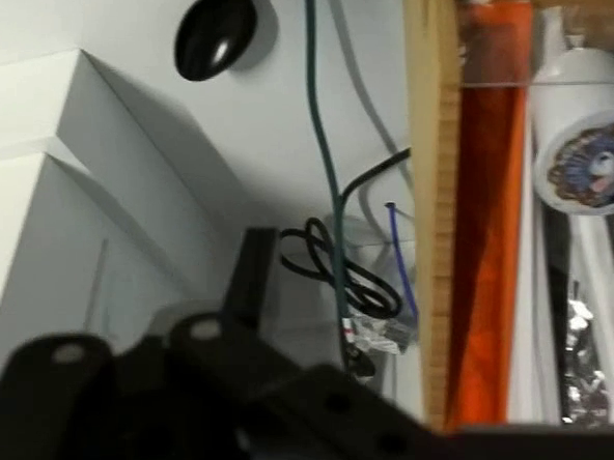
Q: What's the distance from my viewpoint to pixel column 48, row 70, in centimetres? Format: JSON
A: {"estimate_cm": 70.7}
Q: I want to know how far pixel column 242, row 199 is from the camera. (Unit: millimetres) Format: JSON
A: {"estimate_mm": 916}
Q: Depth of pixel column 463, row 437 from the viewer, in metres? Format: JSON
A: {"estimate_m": 0.098}
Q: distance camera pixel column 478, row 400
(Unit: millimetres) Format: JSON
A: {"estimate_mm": 342}
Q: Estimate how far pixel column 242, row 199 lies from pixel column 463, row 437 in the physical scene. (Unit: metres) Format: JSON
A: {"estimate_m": 0.827}
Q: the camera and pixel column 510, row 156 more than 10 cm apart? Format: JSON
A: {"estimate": true}
